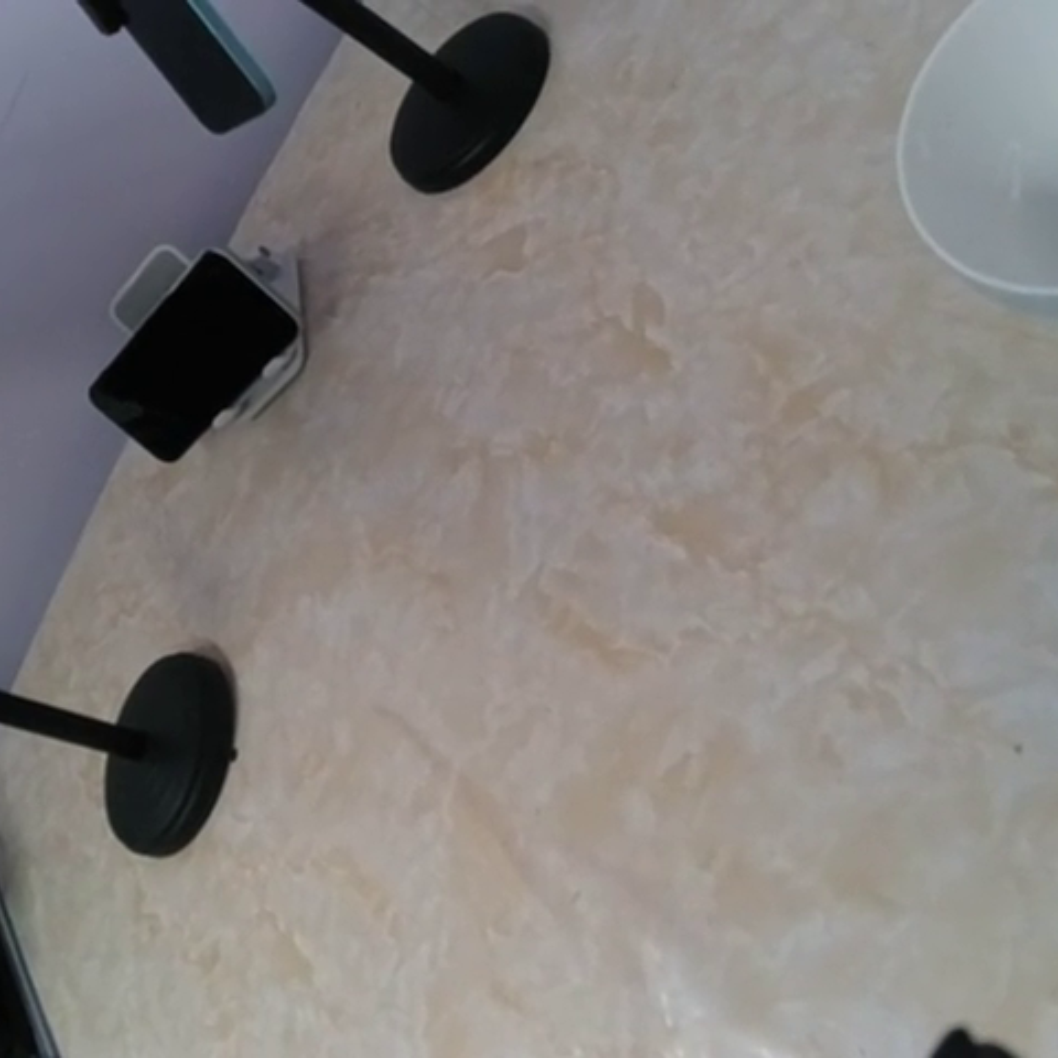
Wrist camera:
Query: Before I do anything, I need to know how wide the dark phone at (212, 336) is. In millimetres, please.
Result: 69 mm.
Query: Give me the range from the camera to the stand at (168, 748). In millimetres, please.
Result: 573 mm.
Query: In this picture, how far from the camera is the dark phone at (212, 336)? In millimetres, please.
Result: 621 mm.
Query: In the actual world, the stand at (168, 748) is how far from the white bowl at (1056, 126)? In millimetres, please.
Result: 492 mm.
